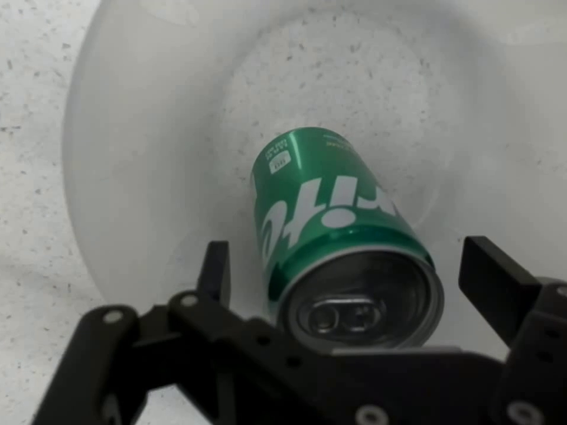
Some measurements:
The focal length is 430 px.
Query: Would the can at pixel (316, 200) be farther from the viewpoint than the surface at (1, 206)? Reply YES or NO.
Result: NO
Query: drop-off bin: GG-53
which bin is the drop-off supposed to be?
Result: gg-53
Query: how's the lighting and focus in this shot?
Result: it's a bit dim and slightly soft, but the main things are still easy to make out.
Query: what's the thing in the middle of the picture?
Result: a green sprite can
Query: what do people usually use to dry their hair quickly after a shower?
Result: a hair dryer
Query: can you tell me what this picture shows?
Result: a green sprite can lies in a clear, shallow bowl on a speckled white surface, with a black gripper around the near end of it.
Query: Is the surface at (246, 242) at a shallower depth than the surface at (167, 59)? Reply YES or NO.
Result: NO
